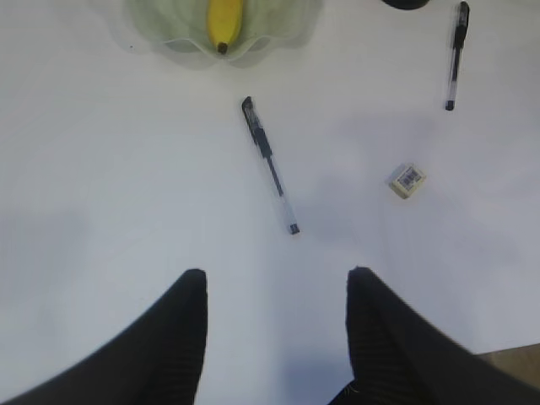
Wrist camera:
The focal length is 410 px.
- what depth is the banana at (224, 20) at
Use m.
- Seen from the camera, the banana at (224, 20) lies at a depth of 0.413 m.
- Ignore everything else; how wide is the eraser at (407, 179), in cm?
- Measured across, the eraser at (407, 179) comes to 2.4 cm.
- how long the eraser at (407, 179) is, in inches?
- The overall length of the eraser at (407, 179) works out to 1.3 in.
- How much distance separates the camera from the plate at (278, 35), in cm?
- The plate at (278, 35) appears at a camera distance of 46.5 cm.
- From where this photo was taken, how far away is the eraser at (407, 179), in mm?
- The estimated depth of the eraser at (407, 179) from the camera is 425 mm.
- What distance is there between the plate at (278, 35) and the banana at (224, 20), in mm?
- Measured point to point, the plate at (278, 35) and the banana at (224, 20) are 76 mm apart.
